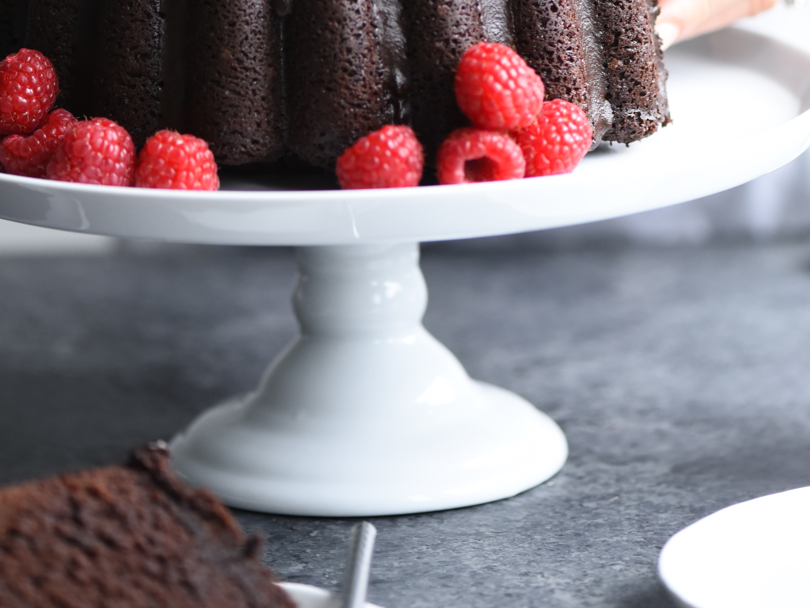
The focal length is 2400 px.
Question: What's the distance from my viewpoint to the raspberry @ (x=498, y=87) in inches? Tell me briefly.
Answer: Somewhere near 26.0 inches.

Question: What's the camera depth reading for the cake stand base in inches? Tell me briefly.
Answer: Somewhere near 27.5 inches.

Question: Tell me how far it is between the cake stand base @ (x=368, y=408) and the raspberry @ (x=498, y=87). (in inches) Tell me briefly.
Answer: About 4.3 inches.

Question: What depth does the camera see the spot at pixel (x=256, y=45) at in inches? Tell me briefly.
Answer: 27.2 inches, roughly.

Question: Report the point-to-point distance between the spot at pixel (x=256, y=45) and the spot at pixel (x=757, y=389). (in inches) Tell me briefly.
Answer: Best guess: 7.9 inches.

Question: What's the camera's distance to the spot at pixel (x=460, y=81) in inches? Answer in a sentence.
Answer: It's about 26.4 inches away.

